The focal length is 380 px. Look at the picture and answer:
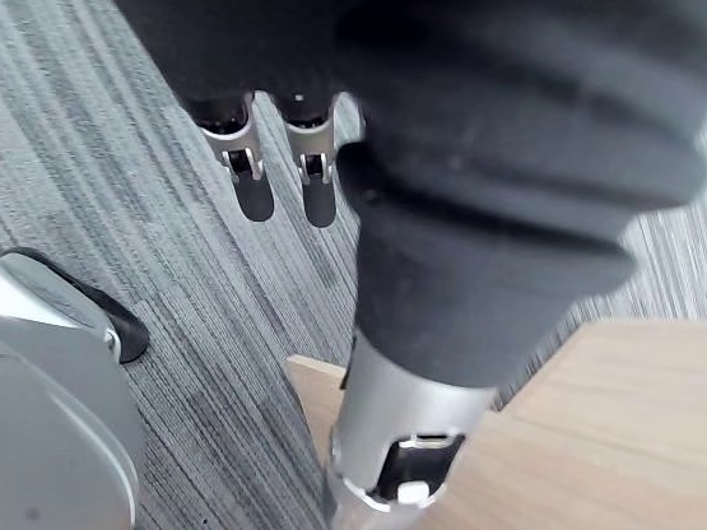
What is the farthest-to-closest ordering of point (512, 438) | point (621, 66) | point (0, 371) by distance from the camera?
point (512, 438)
point (0, 371)
point (621, 66)

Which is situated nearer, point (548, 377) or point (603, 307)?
point (548, 377)

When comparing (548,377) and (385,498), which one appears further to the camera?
(548,377)

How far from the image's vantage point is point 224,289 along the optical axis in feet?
1.937

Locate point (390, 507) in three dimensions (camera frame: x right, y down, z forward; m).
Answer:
(0.008, 0.053, 0.081)

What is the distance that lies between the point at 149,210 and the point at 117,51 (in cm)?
21.4

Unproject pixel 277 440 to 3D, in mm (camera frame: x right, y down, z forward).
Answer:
(-124, 284, 609)

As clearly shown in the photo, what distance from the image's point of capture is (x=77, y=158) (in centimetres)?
51.4

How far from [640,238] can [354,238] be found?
1037 mm

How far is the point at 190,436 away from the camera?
1.796ft

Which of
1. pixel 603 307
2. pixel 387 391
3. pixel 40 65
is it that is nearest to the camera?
pixel 387 391

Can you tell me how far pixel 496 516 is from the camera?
0.845 ft

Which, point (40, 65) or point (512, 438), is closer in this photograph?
point (512, 438)

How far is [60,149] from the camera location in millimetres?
507

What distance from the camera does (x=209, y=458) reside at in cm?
55.7

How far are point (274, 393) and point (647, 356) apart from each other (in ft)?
2.503

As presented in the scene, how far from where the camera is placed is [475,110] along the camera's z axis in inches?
1.56

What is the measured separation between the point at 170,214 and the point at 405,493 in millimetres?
568

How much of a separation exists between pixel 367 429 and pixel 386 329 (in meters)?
0.025

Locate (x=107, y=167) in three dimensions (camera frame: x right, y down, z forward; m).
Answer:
(-0.325, -0.128, 0.530)

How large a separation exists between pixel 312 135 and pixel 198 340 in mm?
508

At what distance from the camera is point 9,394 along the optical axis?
159 mm

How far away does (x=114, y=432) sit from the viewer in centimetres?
20.7
